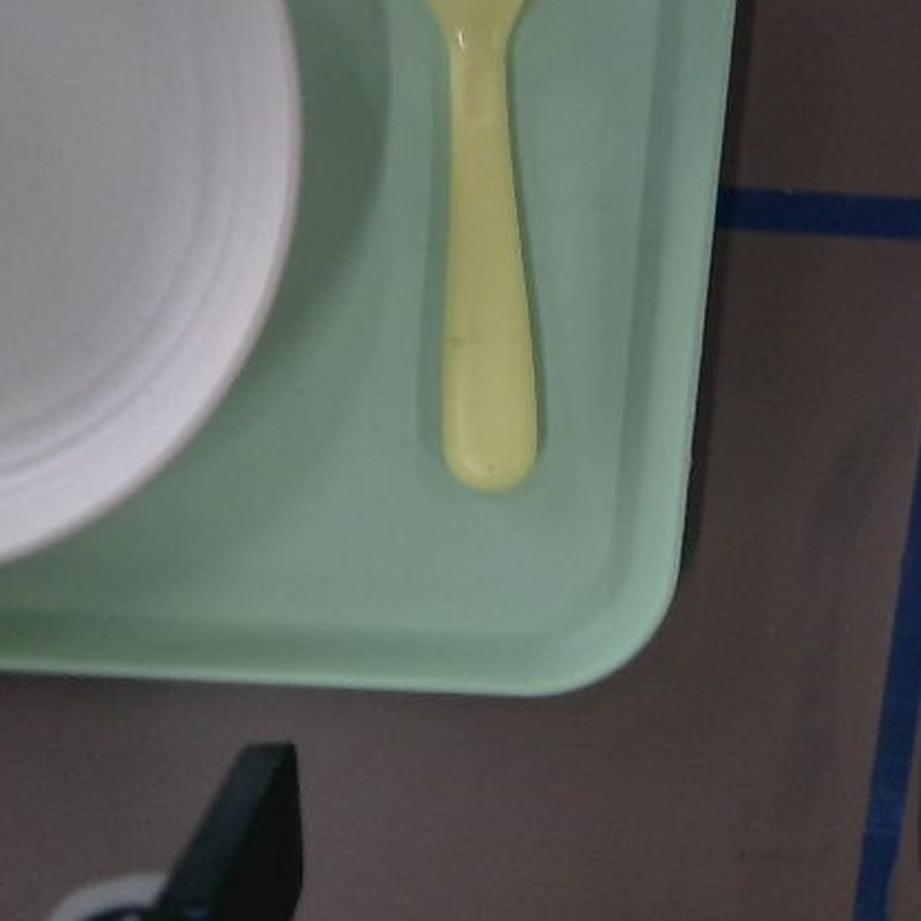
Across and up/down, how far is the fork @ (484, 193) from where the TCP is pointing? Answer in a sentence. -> The move is 22 mm left and 95 mm up.
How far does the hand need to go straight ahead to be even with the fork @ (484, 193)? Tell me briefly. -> Something like 77 mm.
